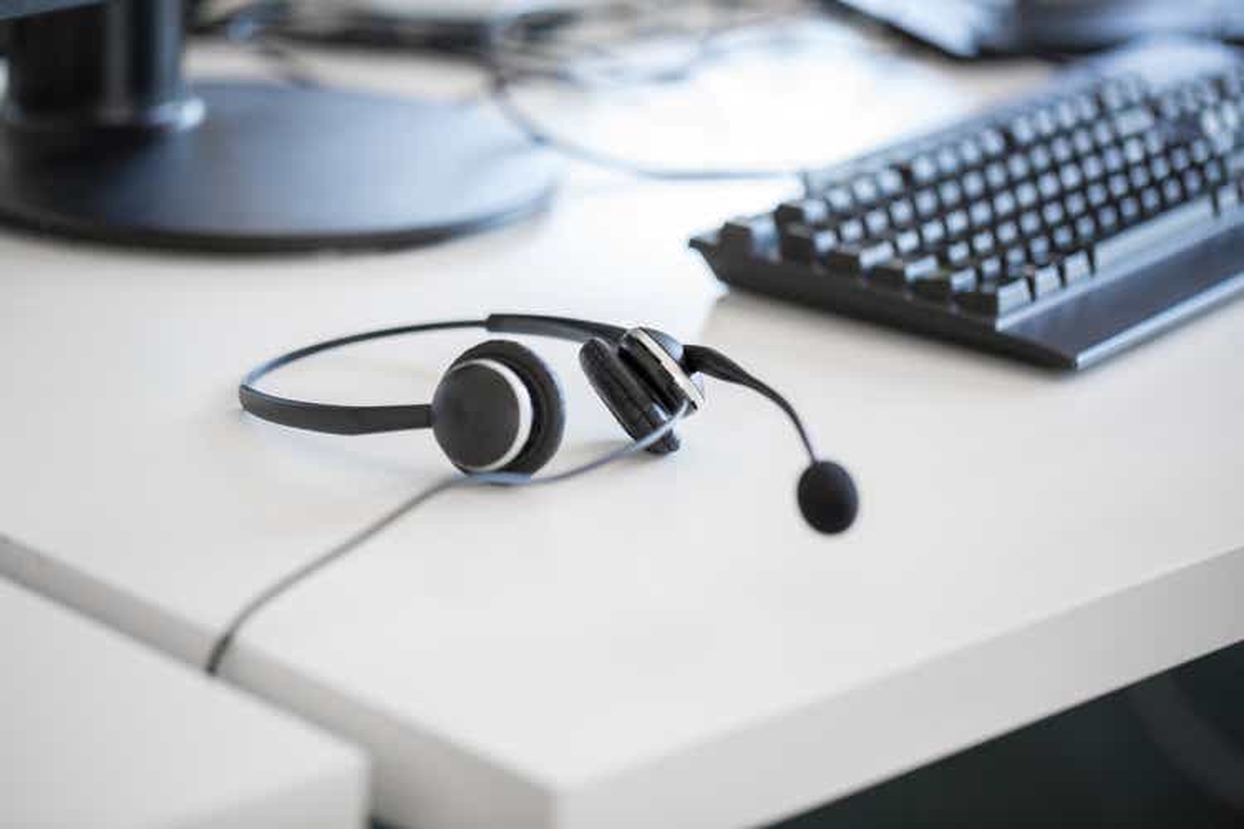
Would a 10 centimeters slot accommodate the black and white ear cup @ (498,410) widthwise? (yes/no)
Yes.
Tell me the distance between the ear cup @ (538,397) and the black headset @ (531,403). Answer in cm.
Approx. 0.5 centimeters.
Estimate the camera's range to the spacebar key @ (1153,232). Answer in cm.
Approx. 135.5 centimeters.
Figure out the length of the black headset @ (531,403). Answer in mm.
Approx. 240 millimeters.
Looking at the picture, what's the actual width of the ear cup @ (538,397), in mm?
Approx. 52 millimeters.
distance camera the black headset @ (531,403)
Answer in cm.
Approx. 102.7 centimeters.
